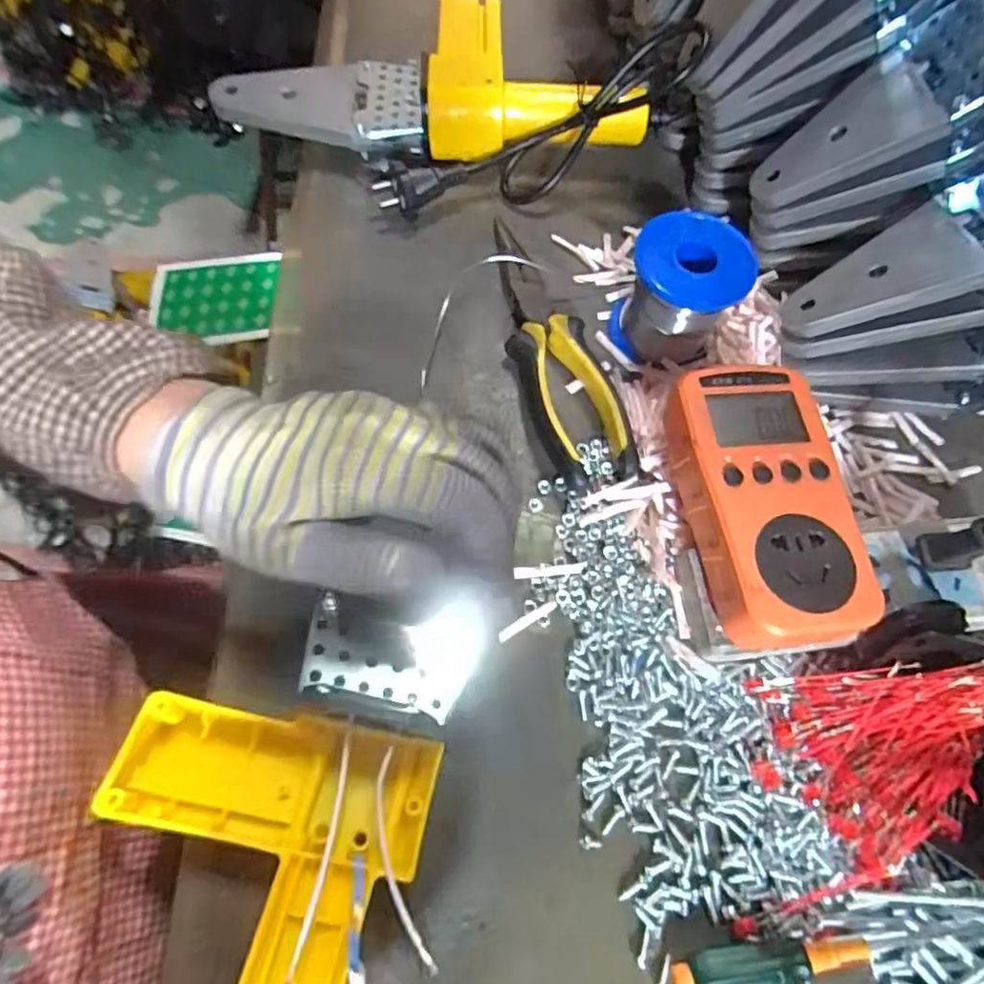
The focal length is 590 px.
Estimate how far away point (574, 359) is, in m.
0.31
